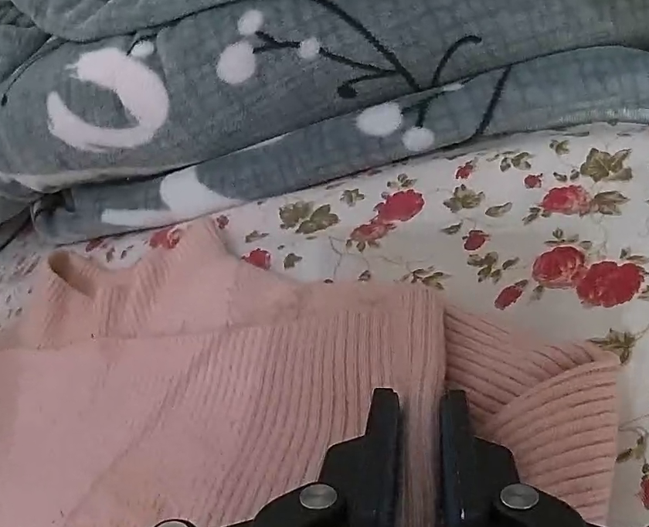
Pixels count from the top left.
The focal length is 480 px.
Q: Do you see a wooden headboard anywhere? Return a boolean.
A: False
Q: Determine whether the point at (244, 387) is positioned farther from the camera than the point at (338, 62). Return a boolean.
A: False
